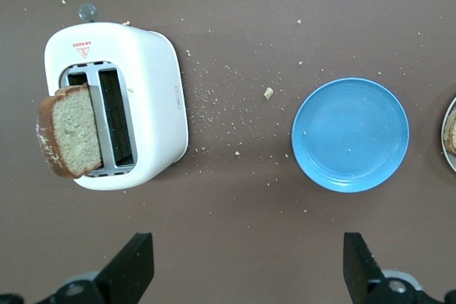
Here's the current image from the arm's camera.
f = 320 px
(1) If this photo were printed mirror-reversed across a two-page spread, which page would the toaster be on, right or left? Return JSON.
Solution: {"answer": "right"}
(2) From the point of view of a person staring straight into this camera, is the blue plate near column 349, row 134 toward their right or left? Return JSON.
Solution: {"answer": "left"}
